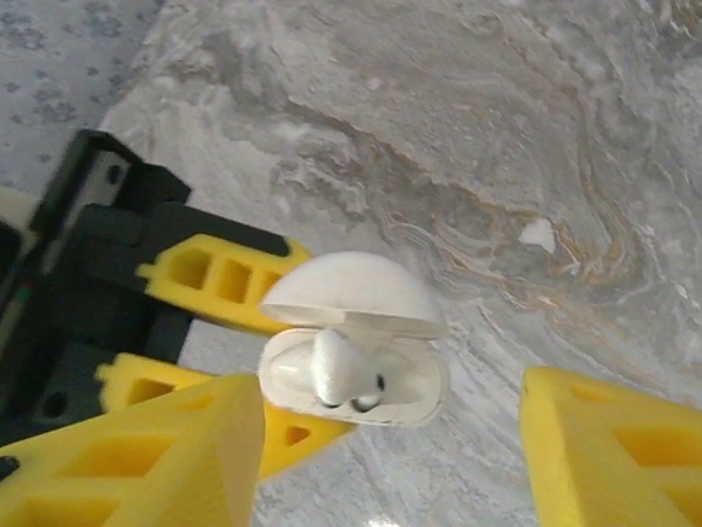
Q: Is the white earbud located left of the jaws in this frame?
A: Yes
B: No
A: A
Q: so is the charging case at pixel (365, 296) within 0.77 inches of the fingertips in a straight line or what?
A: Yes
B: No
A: B
